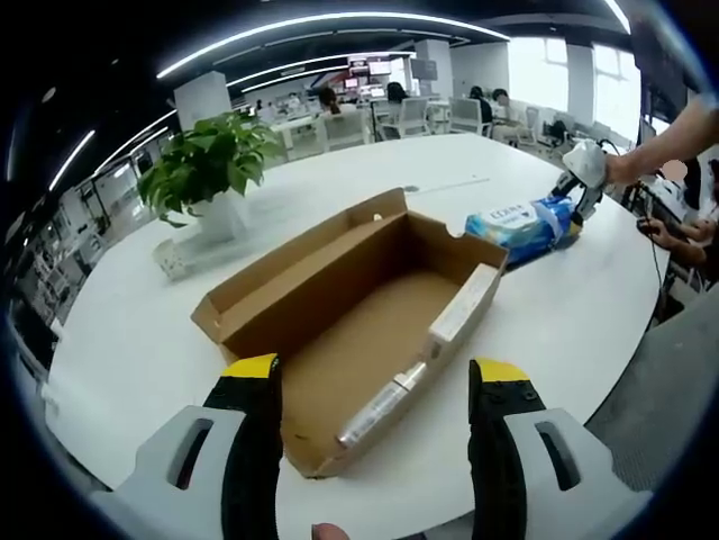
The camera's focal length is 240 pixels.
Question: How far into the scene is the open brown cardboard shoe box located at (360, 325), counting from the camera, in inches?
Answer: 11.6 in

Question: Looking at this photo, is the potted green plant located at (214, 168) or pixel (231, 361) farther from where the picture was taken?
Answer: the potted green plant located at (214, 168)

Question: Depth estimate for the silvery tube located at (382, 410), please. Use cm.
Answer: 18.7 cm

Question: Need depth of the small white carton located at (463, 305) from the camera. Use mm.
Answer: 225 mm

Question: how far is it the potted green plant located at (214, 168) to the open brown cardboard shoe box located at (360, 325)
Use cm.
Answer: 41.6 cm

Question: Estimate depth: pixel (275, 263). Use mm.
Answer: 370 mm

